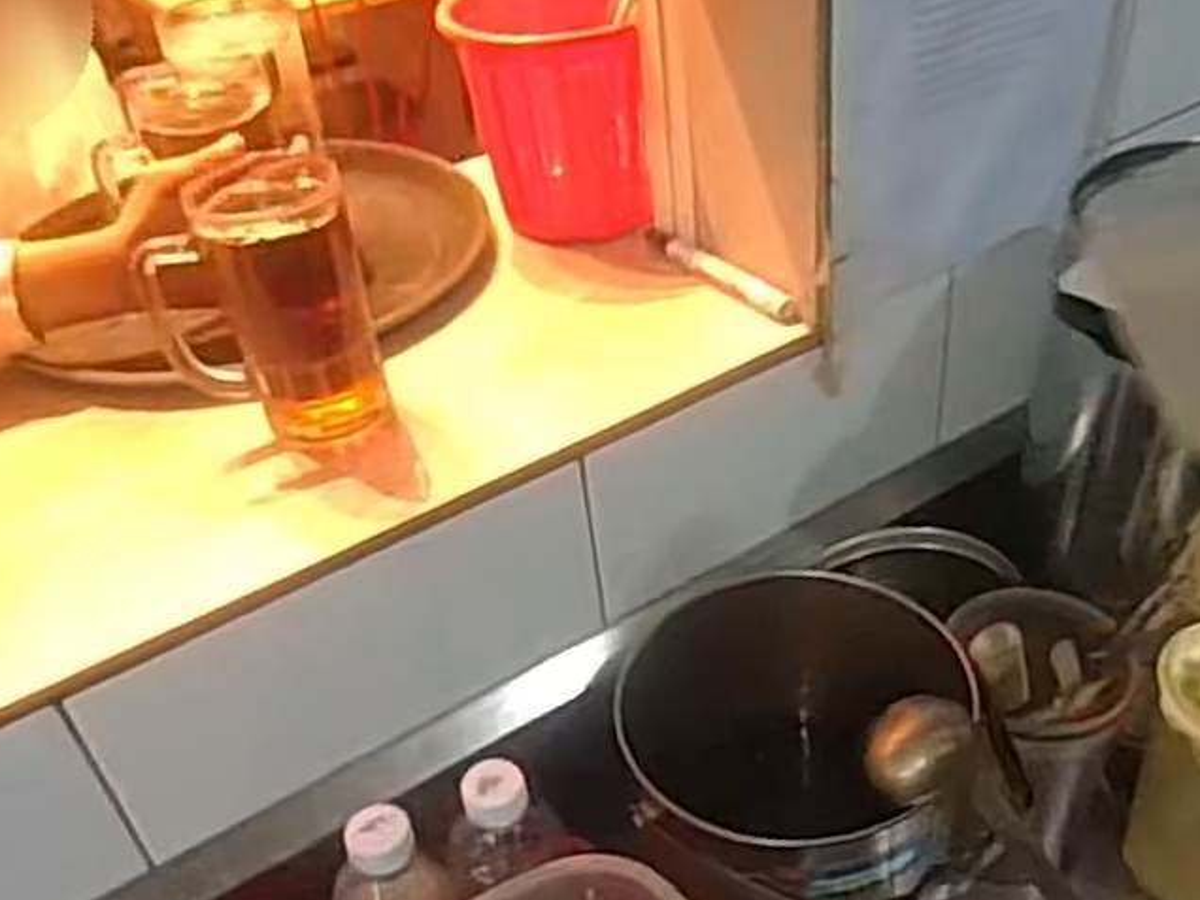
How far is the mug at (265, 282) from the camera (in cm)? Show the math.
Edges: (246, 153), (322, 453)
Real size ≈ 17.1 cm
Size in the image = √((322 - 246)² + (453 - 153)²) = 309 px
Focal length ≈ 1270 px
Distance = focal length · real size / size in the image = 1270 · 17.1 / 309 = 70.3 cm
